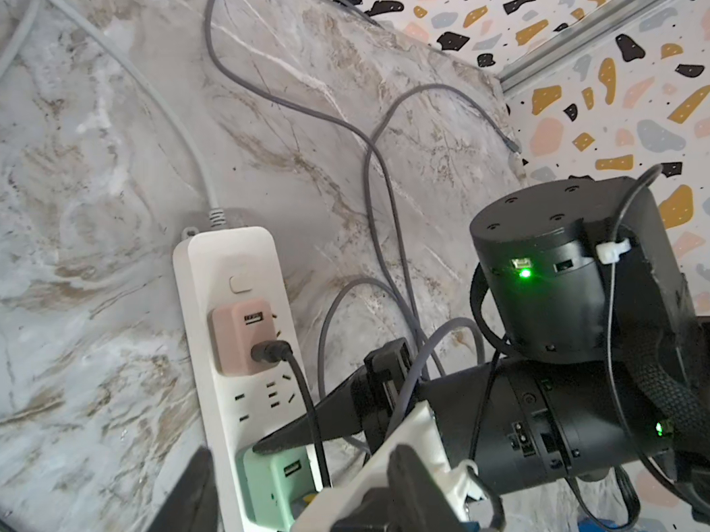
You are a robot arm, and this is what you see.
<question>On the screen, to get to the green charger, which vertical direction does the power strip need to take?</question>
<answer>Down.</answer>
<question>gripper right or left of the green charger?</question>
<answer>Right.</answer>
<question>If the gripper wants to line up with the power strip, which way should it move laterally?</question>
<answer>Left.</answer>
